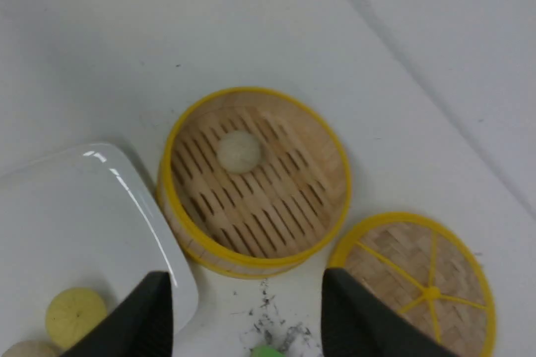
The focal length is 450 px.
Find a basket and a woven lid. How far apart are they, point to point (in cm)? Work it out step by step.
Basket: pixel (252, 219), depth ≈ 51.9 cm
Woven lid: pixel (402, 254), depth ≈ 54.4 cm
Offset across the image ≈ 18.7 cm
Depth offset = 54.4 - 51.9 = 2.5 cm
Distance = sqrt(offset across the image^2 + depth offset^2) = sqrt(18.7^2 + 2.5^2) = 18.9 cm
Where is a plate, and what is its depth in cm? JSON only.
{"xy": [56, 228], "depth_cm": 48.7}
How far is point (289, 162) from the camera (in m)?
0.563
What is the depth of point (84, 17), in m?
0.620
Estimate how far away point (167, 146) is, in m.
0.493
